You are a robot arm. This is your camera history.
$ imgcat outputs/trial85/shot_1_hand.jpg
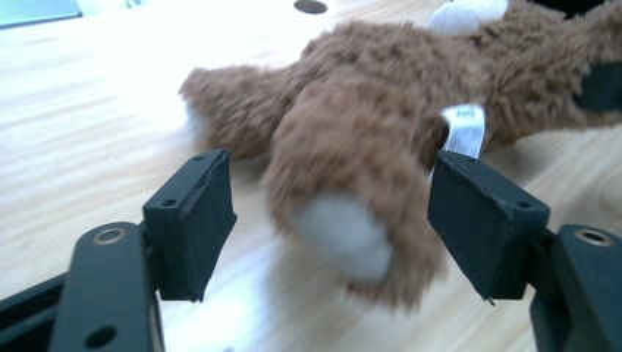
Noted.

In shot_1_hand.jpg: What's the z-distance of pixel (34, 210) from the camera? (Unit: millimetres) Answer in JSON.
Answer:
{"result_mm": 219}
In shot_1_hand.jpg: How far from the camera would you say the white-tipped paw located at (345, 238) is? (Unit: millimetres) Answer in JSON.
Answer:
{"result_mm": 142}
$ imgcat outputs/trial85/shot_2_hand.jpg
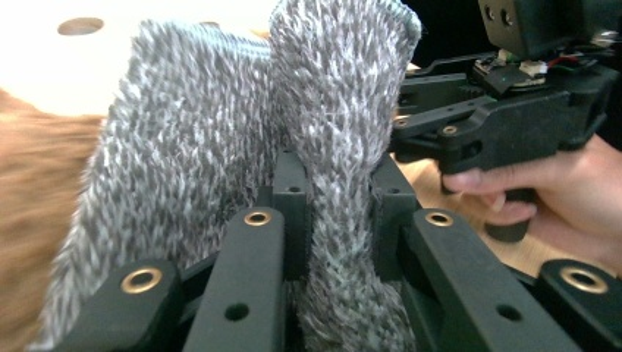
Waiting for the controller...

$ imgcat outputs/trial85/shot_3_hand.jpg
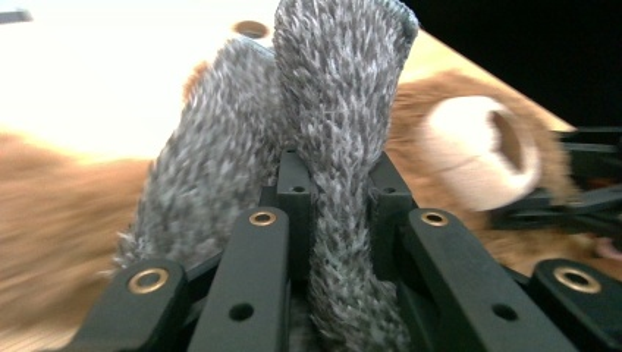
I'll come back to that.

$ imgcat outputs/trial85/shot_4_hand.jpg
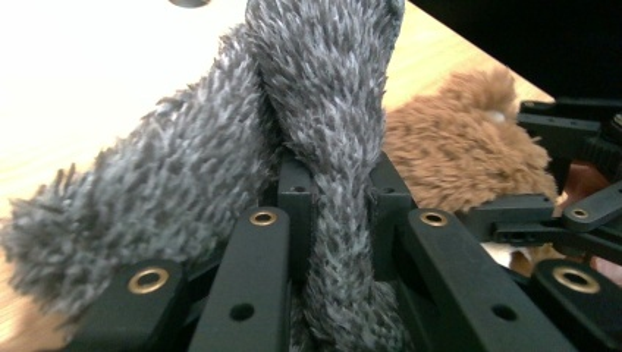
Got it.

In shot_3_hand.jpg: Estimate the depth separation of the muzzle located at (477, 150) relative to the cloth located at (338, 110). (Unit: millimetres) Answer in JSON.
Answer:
{"result_mm": 96}
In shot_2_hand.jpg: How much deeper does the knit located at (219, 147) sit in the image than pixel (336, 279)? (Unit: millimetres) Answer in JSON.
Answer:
{"result_mm": 36}
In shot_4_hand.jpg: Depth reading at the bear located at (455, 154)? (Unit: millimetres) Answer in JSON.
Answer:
{"result_mm": 156}
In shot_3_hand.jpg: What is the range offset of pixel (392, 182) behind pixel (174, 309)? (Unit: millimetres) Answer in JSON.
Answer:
{"result_mm": 29}
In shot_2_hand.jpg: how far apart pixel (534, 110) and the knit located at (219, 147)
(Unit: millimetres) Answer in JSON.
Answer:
{"result_mm": 135}
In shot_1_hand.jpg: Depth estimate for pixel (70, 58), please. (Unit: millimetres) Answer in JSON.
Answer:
{"result_mm": 327}
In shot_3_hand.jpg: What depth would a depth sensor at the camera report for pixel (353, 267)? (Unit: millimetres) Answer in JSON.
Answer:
{"result_mm": 82}
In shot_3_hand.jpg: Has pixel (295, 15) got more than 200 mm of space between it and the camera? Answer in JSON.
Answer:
{"result": false}
